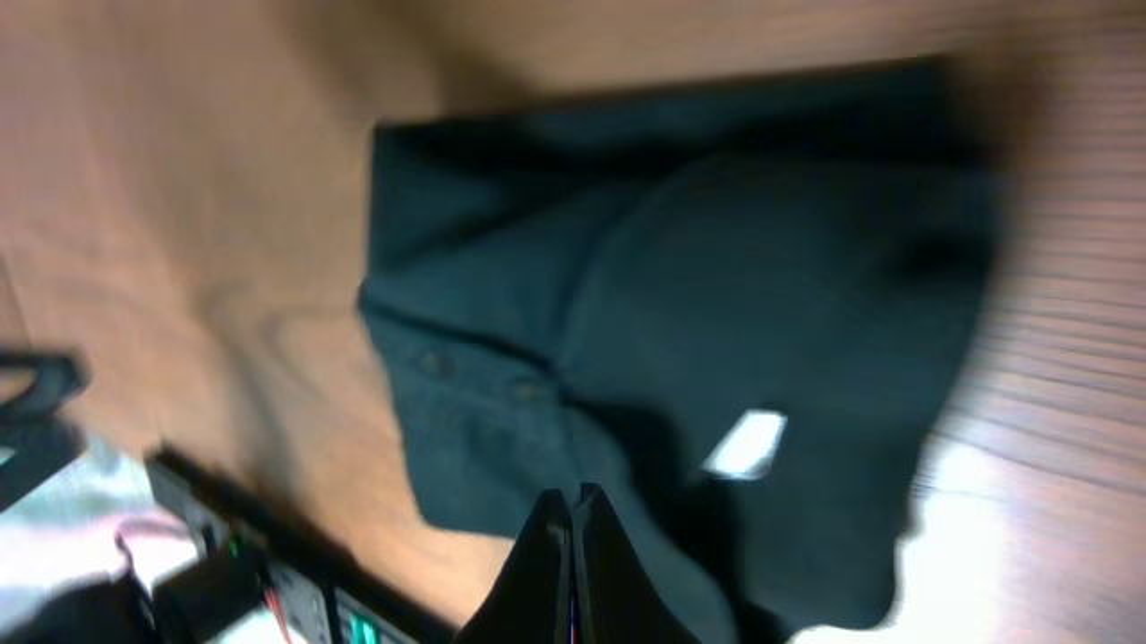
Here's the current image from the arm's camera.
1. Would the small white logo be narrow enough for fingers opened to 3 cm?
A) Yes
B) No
A
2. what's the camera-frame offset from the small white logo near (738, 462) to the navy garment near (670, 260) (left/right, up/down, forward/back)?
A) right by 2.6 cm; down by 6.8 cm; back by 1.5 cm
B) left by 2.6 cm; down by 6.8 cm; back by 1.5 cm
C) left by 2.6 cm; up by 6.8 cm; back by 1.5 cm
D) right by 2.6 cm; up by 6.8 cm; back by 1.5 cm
C
